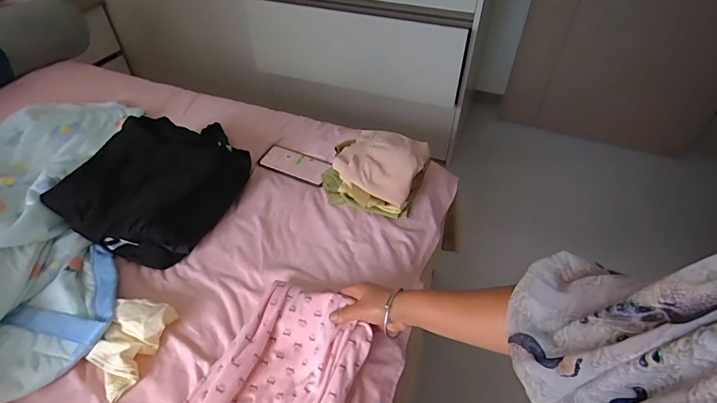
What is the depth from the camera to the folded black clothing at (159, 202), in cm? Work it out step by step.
Opposite edges: (216, 122), (98, 244)
Physical size parallel to the image plane ≈ 33.9 cm
Apparent size = √((216 - 98)² + (244 - 122)²) = 170 px
Focal length ≈ 400 px
Distance from the camera = focal length · physical size / apparent size = 400 · 33.9 / 170 = 79.8 cm
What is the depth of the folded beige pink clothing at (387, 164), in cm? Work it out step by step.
Opposite edges: (338, 148), (411, 185)
Physical size parallel to the image plane ≈ 17.0 cm
Apparent size = √((411 - 338)² + (185 - 148)²) = 82 px
Distance from the camera = focal length · physical size / apparent size = 400 · 17.0 / 82 = 82.9 cm
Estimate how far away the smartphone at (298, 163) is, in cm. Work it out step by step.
Opposite edges: (260, 158), (322, 181)
Physical size parallel to the image plane ≈ 15.3 cm
Apparent size = √((322 - 260)² + (181 - 158)²) = 66 px
Distance from the camera = focal length · physical size / apparent size = 400 · 15.3 / 66 = 92.7 cm
